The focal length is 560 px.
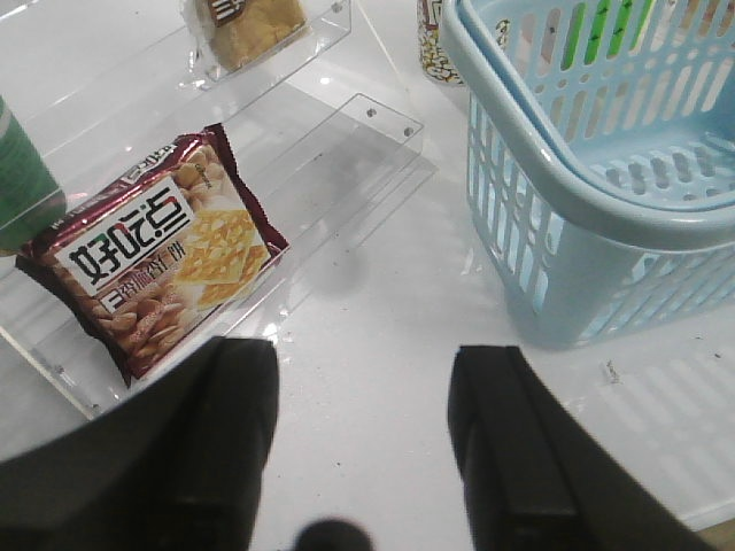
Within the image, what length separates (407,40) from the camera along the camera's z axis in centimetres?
63.8

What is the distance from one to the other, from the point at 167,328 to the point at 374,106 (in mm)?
312

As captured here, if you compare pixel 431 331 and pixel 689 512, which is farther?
pixel 431 331

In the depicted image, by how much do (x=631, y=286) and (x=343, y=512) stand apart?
216mm

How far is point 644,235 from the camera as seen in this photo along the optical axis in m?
0.24

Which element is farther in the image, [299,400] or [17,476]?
[299,400]

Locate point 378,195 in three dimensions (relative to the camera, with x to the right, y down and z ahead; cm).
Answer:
(0.9, -4.8, 50.0)

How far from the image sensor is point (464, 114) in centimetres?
56.1

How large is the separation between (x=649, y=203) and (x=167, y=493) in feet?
0.74

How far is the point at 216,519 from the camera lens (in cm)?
7.5

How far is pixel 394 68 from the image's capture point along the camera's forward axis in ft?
1.98

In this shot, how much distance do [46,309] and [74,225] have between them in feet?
0.51

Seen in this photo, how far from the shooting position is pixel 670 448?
1.189ft

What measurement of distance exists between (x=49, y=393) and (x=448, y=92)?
1.453ft

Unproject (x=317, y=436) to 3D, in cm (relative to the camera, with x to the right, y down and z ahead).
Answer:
(-3.4, 12.4, 37.5)

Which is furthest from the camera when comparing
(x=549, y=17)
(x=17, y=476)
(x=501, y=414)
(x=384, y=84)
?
(x=384, y=84)

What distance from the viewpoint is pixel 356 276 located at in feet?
1.47

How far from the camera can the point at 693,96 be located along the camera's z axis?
50.2 centimetres

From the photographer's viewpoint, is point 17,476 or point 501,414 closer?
point 17,476

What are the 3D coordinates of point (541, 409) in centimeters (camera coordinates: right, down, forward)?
(2.8, 2.6, 9.2)

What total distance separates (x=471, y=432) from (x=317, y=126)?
48.3 cm

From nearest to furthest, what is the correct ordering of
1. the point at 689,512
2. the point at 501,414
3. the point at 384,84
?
the point at 501,414 < the point at 689,512 < the point at 384,84

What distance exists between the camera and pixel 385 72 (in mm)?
605
